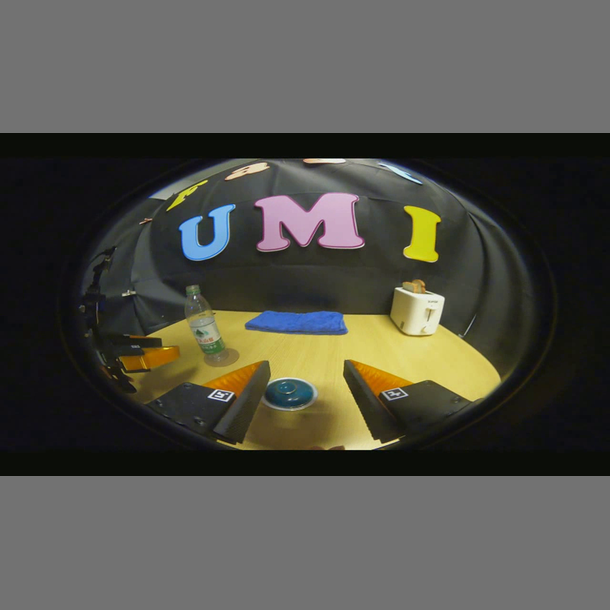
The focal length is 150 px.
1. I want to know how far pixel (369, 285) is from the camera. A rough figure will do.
0.53 metres
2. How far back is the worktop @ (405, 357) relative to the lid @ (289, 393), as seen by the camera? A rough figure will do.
0.10 metres
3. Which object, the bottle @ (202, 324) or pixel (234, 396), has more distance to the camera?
The bottle @ (202, 324)
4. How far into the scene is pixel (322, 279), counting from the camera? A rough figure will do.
0.54 metres
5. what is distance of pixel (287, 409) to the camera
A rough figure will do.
0.18 metres
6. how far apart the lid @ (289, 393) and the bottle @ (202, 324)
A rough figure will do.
0.24 metres
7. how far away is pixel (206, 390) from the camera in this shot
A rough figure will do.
0.06 metres
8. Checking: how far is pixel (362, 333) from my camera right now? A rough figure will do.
0.46 metres
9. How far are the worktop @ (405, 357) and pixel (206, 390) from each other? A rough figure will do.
0.42 metres
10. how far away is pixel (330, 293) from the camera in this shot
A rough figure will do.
0.57 metres
